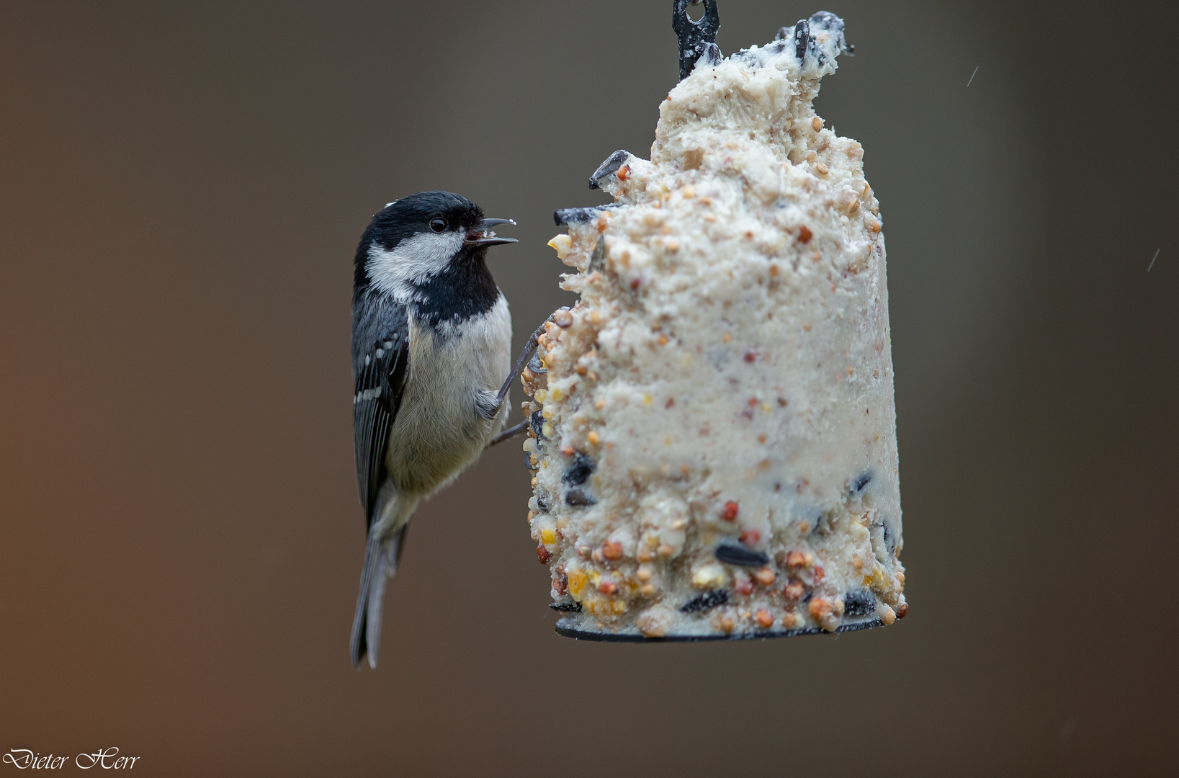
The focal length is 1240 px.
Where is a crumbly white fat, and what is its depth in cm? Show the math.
Location: (723, 375)
Endpoints: (704, 635), (751, 50)
Apparent span = sqrt((751 - 704)^2 + (635 - 50)^2) = 587 px
True span ≈ 10.6 cm
Distance = focal length * true span / apparent span = 1240 * 10.6 / 587 = 22.4 cm
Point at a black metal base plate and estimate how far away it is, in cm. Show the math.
Location: (703, 638)
Endpoints: (557, 633), (882, 624)
Apparent span = sqrt((882 - 557)^2 + (633 - 624)^2) = 325 px
True span ≈ 6.0 cm
Distance = focal length * true span / apparent span = 1240 * 6.0 / 325 = 22.9 cm
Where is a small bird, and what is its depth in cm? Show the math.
Location: (421, 372)
Endpoints: (375, 666), (449, 192)
Apparent span = sqrt((449 - 375)^2 + (666 - 192)^2) = 480 px
True span ≈ 12.1 cm
Distance = focal length * true span / apparent span = 1240 * 12.1 / 480 = 31.3 cm
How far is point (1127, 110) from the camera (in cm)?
41.7
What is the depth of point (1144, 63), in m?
0.412
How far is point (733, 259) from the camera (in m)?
0.218
